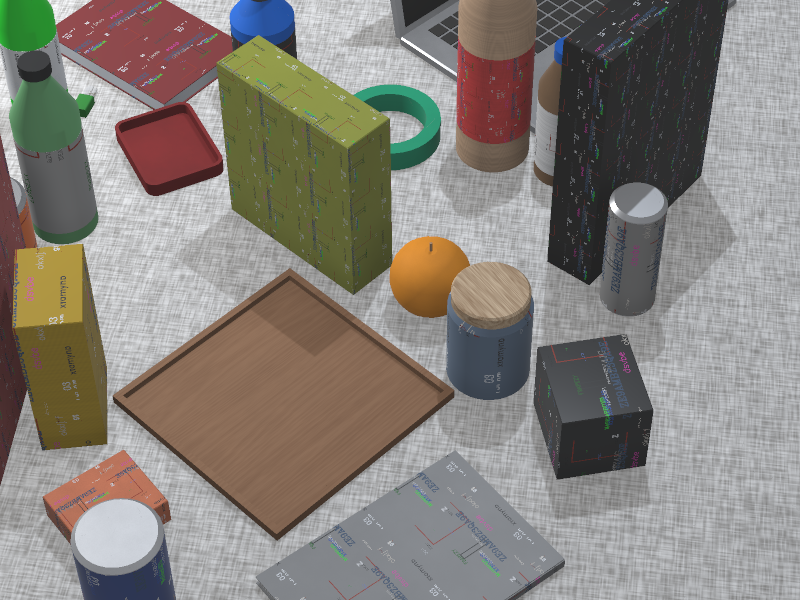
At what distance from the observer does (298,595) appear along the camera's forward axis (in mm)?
1558

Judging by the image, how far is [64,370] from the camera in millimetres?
1598

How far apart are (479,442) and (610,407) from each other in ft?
0.454

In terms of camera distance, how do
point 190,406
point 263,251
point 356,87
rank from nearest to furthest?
1. point 190,406
2. point 263,251
3. point 356,87

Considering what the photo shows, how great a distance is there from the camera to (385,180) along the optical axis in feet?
5.680

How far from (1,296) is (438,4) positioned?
26.37 inches

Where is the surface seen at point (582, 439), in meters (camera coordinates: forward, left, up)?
(1.611, -0.158, -0.121)

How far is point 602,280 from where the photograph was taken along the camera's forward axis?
5.798 feet

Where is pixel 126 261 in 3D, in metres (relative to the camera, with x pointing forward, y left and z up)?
(1.831, 0.269, 0.038)

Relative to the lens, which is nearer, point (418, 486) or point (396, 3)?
point (418, 486)

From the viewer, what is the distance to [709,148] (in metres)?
1.933

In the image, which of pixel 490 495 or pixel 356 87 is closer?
pixel 490 495

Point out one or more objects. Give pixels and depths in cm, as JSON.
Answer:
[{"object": "can", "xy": [633, 248], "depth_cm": 170.3}, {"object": "bottle", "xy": [52, 154], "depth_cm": 175.9}]

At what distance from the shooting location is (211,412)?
5.575 ft

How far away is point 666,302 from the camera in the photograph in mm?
1790

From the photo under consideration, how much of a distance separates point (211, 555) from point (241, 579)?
0.037m

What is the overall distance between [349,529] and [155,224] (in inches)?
16.88

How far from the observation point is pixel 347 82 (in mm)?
2007
